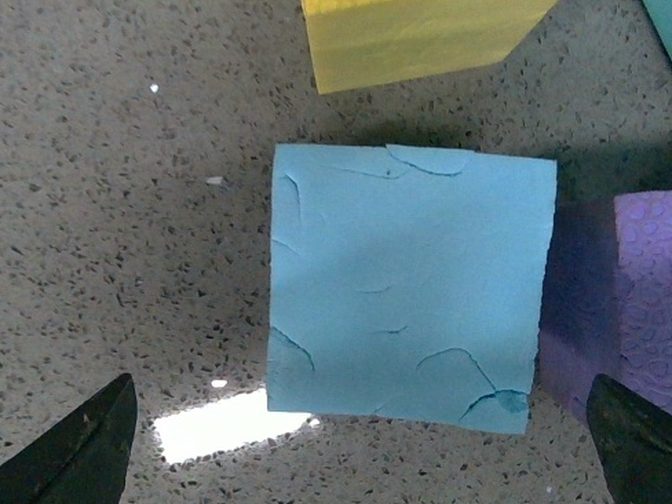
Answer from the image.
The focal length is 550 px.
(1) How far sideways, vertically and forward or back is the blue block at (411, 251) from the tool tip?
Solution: 14 millimeters to the right, 14 millimeters up, 26 millimeters forward.
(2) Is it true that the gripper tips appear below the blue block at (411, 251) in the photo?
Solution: Yes.
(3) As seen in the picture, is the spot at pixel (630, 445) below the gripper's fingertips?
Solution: Yes.
